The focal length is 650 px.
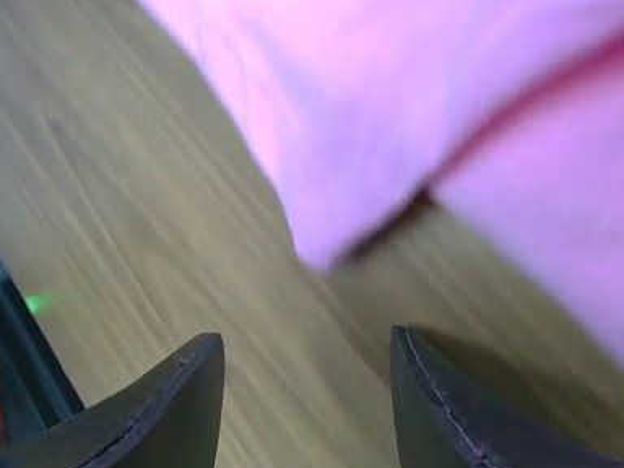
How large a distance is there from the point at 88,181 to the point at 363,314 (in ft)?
0.439

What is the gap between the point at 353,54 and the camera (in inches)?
5.42

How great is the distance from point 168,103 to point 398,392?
0.114 meters

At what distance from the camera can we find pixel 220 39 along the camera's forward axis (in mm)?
165

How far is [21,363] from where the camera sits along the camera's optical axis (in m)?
0.323

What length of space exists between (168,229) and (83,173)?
0.179 ft

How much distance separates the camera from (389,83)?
134 millimetres

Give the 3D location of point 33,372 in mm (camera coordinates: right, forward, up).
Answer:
(-139, 321, -70)

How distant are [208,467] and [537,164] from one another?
0.286ft

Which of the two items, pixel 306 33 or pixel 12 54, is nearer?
pixel 306 33

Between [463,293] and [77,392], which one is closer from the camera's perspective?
[463,293]

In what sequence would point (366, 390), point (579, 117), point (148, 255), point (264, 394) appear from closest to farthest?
1. point (579, 117)
2. point (366, 390)
3. point (264, 394)
4. point (148, 255)

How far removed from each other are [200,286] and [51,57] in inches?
4.31

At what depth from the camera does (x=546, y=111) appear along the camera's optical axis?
4.43 inches

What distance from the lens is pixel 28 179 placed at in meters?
0.280

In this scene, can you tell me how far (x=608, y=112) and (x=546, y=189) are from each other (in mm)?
17

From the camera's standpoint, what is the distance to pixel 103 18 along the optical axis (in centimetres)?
21.3

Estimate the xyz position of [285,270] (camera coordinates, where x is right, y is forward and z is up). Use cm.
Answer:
(-0.7, 17.6, -1.0)

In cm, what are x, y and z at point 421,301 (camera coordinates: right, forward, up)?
(2.5, 14.6, -1.5)

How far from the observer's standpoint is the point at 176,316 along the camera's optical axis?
0.220 m

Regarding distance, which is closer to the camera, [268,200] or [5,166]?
[268,200]

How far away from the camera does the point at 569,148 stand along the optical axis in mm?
112

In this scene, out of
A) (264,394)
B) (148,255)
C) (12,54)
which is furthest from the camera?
(12,54)
